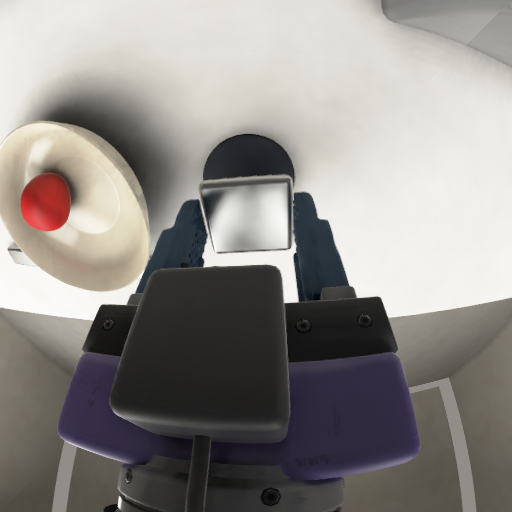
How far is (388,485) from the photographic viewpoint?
2.379 m

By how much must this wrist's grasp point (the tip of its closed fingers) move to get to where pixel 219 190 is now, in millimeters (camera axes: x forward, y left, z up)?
(-13, 16, 12)

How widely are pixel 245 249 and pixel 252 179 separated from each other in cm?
5.0

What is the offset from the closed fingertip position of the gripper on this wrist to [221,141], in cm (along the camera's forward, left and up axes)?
(1.8, 2.0, 5.8)

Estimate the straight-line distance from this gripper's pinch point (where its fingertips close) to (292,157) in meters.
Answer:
0.063

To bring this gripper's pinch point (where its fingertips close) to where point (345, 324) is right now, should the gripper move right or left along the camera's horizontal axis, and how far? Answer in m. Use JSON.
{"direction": "right", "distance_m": 0.030}

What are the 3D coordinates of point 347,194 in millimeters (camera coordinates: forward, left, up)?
(201, -75, 51)

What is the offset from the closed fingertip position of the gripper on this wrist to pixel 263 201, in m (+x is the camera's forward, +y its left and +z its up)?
(-0.009, -0.009, 0.006)

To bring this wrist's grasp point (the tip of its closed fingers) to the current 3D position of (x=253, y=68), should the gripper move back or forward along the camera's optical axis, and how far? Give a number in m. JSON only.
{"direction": "back", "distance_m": 0.019}

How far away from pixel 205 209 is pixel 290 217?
5.2 cm

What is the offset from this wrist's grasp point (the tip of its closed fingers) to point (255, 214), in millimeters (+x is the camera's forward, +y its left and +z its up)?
(-2, -5, 0)

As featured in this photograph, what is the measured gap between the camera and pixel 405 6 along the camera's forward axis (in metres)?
0.077

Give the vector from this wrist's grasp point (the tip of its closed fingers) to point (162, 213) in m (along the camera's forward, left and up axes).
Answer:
(0.060, 0.078, 0.012)

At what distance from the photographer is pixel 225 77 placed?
142 mm

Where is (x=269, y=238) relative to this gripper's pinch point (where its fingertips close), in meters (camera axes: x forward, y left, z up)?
(0.010, -0.014, -0.014)

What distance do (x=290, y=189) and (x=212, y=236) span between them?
0.193ft

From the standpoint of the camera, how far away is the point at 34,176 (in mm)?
170

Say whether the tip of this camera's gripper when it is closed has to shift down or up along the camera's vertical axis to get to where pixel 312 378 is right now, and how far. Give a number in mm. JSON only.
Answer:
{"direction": "down", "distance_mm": 54}

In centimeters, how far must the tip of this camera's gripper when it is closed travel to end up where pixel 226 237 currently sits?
2.2

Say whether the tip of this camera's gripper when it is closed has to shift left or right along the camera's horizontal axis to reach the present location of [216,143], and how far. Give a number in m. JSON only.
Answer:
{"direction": "left", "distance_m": 0.024}
